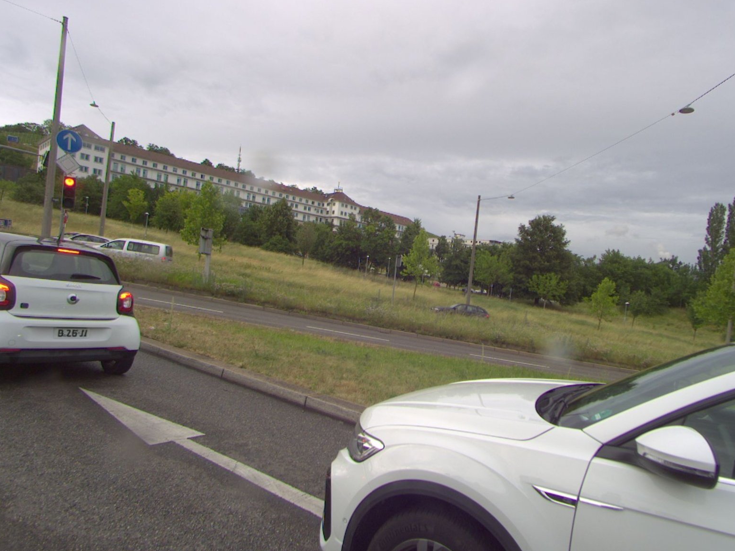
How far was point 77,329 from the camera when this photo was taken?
5357 mm

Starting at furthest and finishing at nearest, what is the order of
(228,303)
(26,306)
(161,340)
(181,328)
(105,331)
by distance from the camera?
(228,303) > (181,328) > (161,340) > (105,331) > (26,306)

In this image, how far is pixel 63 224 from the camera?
61.3m

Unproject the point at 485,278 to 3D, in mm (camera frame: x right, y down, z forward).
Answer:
(17453, 391, 68167)

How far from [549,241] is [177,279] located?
64.6 m

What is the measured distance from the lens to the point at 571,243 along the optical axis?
7446 cm

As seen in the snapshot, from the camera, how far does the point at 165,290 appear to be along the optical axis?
20.8 metres

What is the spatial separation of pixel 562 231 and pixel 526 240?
6.71 m

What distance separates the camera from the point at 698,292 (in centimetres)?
6850

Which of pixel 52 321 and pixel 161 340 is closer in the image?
pixel 52 321

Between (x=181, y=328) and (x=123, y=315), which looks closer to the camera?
(x=123, y=315)

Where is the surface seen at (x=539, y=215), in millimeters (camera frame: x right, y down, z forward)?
(28313, -9478, 75375)

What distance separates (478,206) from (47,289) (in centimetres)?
3998

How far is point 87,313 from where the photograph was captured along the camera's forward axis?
545 centimetres

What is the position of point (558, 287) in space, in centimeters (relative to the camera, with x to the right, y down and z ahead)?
(2815, 170, 6713)

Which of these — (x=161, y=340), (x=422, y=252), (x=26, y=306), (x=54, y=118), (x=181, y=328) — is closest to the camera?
(x=26, y=306)

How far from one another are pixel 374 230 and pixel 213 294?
5961 centimetres

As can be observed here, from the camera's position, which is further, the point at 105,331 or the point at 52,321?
the point at 105,331

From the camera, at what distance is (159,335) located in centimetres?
868

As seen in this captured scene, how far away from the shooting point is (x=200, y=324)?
11688 millimetres

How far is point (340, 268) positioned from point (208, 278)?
191 ft

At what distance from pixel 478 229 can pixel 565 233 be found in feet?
132

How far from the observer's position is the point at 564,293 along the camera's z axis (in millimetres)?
66626
